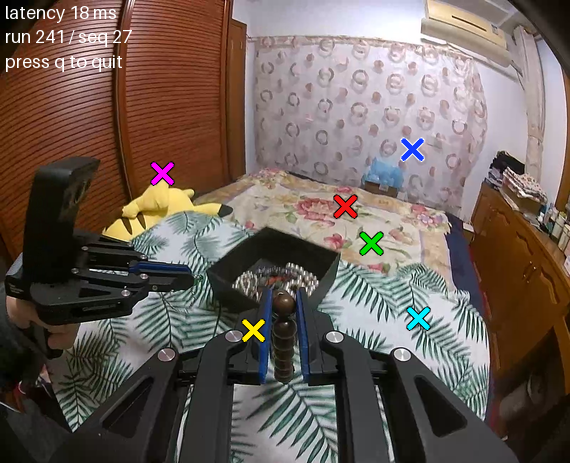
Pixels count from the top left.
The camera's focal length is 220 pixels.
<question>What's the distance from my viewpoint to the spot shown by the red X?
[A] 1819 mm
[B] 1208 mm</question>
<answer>B</answer>
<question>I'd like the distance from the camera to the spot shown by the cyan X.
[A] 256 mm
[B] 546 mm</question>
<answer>A</answer>
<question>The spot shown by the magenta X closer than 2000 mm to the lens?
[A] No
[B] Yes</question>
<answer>B</answer>
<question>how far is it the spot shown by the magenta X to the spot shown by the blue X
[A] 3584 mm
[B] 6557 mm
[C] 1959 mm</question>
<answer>C</answer>
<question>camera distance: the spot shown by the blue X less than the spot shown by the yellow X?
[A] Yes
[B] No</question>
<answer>B</answer>
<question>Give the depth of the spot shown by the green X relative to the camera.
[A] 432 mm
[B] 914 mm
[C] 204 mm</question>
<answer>B</answer>
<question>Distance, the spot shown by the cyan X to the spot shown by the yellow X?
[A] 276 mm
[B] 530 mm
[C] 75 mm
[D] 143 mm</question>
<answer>A</answer>
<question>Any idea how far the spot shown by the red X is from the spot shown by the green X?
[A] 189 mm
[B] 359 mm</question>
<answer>B</answer>
